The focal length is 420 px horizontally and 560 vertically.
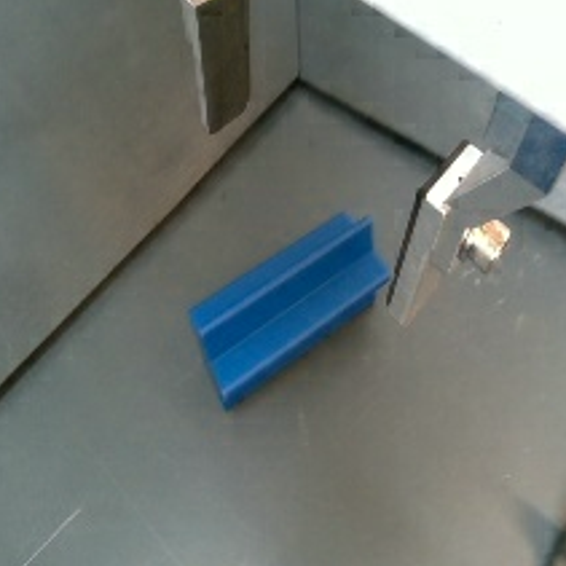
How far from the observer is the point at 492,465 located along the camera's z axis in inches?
8.04

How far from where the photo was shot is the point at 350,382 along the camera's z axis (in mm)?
227

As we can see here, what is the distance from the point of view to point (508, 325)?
0.240m

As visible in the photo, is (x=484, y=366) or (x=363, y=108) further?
(x=363, y=108)

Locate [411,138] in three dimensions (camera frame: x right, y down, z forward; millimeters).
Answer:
(94, -79, 305)

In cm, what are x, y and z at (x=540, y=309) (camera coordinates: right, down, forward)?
(15.1, 1.2, 24.5)

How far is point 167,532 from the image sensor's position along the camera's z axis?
194 millimetres

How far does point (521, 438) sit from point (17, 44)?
1.013ft

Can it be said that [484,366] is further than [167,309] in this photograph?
No

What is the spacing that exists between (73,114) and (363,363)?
19.9 cm

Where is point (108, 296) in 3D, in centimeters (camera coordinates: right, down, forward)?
(-10.7, 0.6, 25.6)

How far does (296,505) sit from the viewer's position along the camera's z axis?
198mm

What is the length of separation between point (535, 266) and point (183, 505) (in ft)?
0.751

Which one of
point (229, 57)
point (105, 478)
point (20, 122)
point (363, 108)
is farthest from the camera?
point (363, 108)

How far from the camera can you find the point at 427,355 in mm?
233

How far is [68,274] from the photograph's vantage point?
241 mm

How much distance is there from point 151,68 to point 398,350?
20.3 centimetres

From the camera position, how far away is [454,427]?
8.41 inches

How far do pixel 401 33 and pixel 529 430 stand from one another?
8.55 inches

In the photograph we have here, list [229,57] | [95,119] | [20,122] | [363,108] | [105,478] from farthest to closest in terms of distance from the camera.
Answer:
[363,108] → [95,119] → [20,122] → [105,478] → [229,57]

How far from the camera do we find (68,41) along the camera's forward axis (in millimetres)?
241

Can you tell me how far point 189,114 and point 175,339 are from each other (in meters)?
0.119

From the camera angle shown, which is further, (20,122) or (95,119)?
(95,119)
